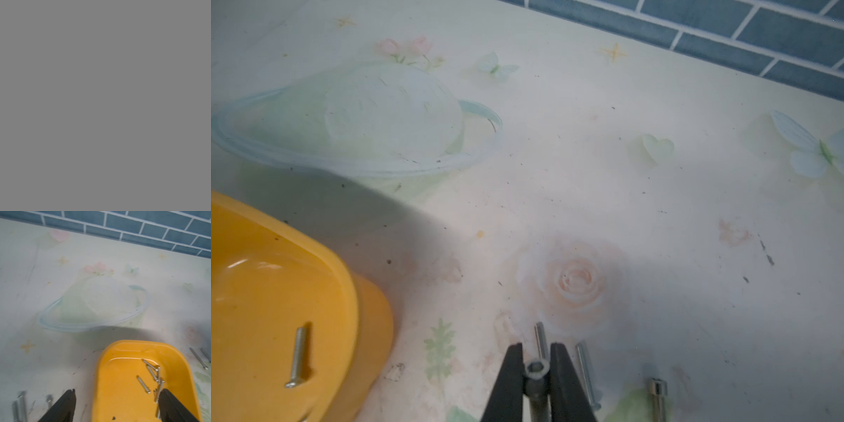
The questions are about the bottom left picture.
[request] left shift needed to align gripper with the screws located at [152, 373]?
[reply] no
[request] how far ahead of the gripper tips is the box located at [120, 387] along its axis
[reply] About 8.8 centimetres, forward only.
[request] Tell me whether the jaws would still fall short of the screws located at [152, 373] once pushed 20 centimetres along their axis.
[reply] no
